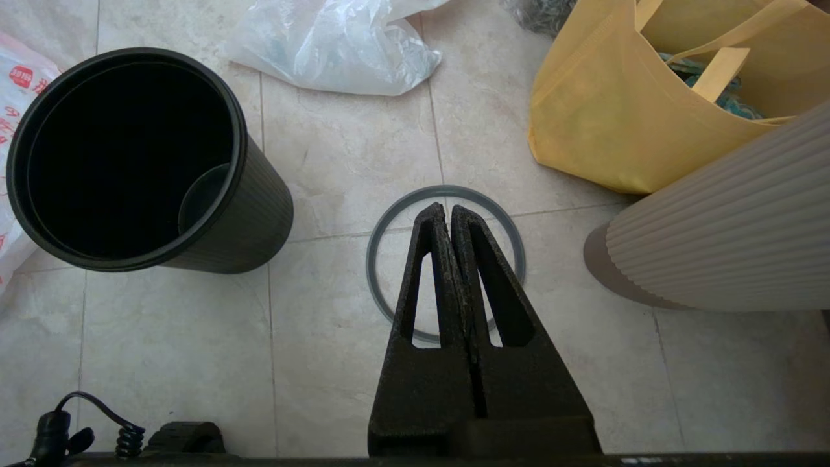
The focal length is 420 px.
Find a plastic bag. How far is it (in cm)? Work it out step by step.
Pixel: (341, 46)
Opposite edges: (225, 47), (427, 47)
Apparent span = 427 − 225 = 202 px
True span ≈ 34.6 cm
Depth = focal length × true span / apparent span = 420 × 34.6 / 202 = 71.9 cm
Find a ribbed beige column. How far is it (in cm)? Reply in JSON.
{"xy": [718, 245], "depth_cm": 40.0}
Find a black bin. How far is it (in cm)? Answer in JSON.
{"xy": [148, 187], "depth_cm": 62.9}
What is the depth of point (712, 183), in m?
0.40
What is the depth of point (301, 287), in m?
0.68
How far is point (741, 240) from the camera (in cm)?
37.2
